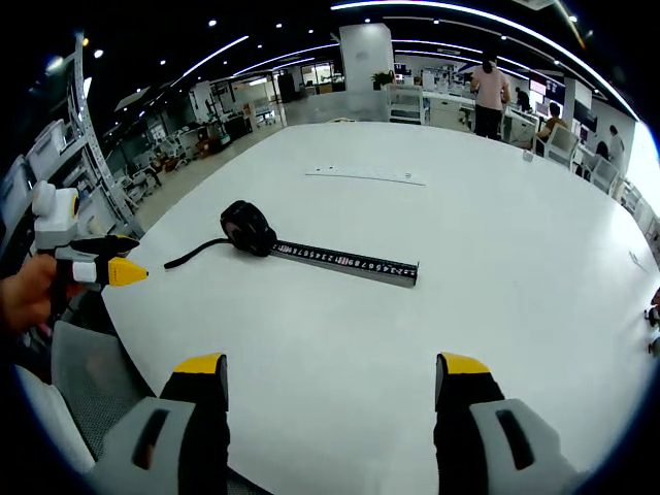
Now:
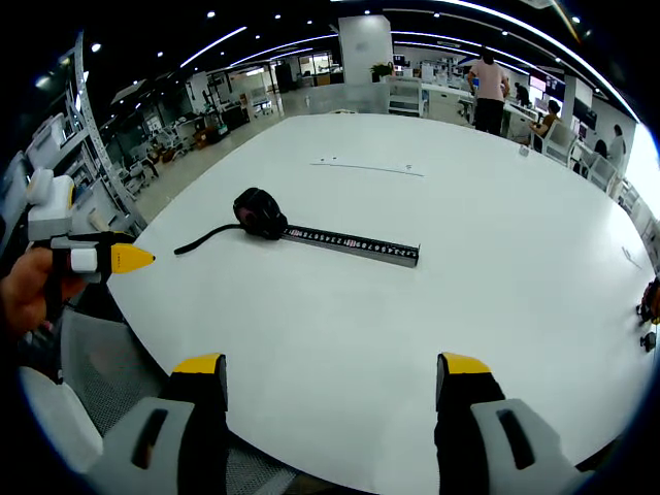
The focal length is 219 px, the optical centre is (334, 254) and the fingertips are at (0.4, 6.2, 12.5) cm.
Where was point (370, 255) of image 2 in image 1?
[364, 274]
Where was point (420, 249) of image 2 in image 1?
[418, 267]
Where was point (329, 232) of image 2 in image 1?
[320, 249]
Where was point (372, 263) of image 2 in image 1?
[367, 282]
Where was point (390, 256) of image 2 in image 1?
[386, 275]
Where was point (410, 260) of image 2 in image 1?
[408, 279]
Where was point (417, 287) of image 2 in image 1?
[414, 304]
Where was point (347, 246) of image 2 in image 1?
[338, 264]
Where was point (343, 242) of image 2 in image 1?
[335, 260]
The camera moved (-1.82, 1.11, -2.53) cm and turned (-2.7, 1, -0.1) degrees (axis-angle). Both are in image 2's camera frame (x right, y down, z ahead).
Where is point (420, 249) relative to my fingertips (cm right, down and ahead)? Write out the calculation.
Match in image 1: (418, 267)
Lens distortion: small
Corrected for the turn = (418, 267) rotated by (2.7, -1, 0.1) degrees = (413, 257)
Disparity in y = 257 − 249 = 8 px, too small to triangulate
Estimated depth ≈ 32.2 cm
Right of the camera ≈ 13.4 cm
Down from the camera ≈ -0.9 cm
Offset = (right, down, depth) − fingertips = (13.4, -0.9, 32.2) − (0.4, 6.2, 12.5) = (13.0, -7.1, 19.7) cm
Between the fingers? no
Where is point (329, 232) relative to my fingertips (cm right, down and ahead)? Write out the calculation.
Match in image 1: (320, 249)
Lens distortion: small
Corrected for the turn = (320, 249) rotated by (2.7, -1, 0.1) degrees = (316, 239)
Disparity in x = 316 − 329 = -13 px
Pixels from centre = 316 − 334 = -18 px
Depth = (focal length × move right − pixels from centre × move ahead) ÷ disparity = (219 × (-1.82) − (-18) × (-2.53)) ÷ (-13) = (-398.58 − 45.54) ÷ (-13) = -444.12 ÷ (-13) = 34.2 cm
Right of the camera = (x − centre x) × depth ÷ focal length = (329 − 334) × 34.2 ÷ 219 = -0.8 cm
Down from the camera = (y − centre y) × depth ÷ focal length = (232 − 254) × 34.2 ÷ 219 = -3.4 cm
Offset = (right, down, depth) − fingertips = (-0.8, -3.4, 34.2) − (0.4, 6.2, 12.5) = (-1.2, -9.6, 21.7) cm
Between the fingers? no
